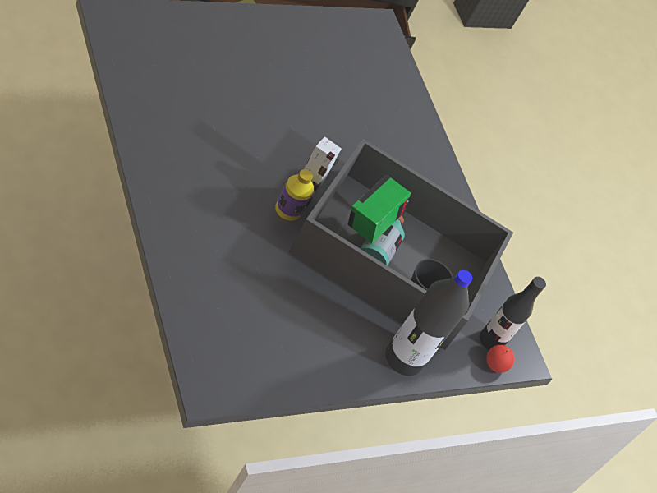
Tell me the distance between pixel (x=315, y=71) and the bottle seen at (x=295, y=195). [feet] 1.6
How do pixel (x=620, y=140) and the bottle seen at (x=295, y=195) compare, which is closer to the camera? bottle seen at (x=295, y=195)
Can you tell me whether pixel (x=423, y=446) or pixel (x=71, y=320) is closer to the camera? pixel (x=423, y=446)
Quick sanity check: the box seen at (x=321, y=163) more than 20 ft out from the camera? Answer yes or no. No
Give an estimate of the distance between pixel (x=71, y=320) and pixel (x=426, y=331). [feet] 3.8
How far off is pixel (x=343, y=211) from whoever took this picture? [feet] 9.1
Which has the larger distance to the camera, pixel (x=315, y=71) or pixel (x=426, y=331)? pixel (x=315, y=71)
